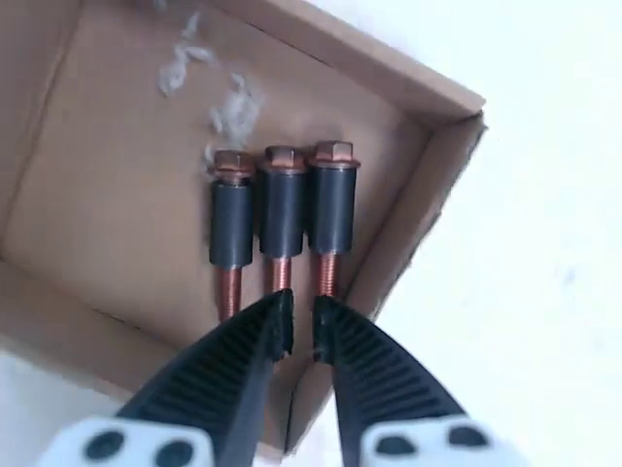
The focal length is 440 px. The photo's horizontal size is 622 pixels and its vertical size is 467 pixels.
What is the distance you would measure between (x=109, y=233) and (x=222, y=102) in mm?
76

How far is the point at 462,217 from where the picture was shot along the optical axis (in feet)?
0.67

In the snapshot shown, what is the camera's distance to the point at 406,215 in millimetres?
175

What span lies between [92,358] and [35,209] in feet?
0.24

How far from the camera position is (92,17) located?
17.6 centimetres

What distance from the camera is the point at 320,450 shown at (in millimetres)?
217

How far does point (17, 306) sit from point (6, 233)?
1.44 inches

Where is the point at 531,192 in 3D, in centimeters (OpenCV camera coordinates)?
(9.6, -1.9, 20.2)

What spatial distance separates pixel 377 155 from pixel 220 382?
12.7 cm

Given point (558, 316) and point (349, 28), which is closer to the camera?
point (349, 28)

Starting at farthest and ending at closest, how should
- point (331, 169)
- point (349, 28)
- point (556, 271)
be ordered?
point (556, 271), point (331, 169), point (349, 28)

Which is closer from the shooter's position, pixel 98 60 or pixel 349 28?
pixel 349 28

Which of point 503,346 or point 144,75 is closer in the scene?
point 144,75

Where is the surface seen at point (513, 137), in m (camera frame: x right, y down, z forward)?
(0.086, -0.043, 0.197)

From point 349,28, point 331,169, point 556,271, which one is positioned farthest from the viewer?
point 556,271

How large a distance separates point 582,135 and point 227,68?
15.9 cm

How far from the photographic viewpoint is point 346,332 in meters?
0.11

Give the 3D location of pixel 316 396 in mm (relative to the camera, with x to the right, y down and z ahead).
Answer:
(-2, 65, 176)

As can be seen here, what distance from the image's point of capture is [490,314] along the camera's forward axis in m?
0.21

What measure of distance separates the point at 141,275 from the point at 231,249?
4.9 cm

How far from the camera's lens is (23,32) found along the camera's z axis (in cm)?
17.0

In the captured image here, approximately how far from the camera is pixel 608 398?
0.22 meters

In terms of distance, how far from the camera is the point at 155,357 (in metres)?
0.19
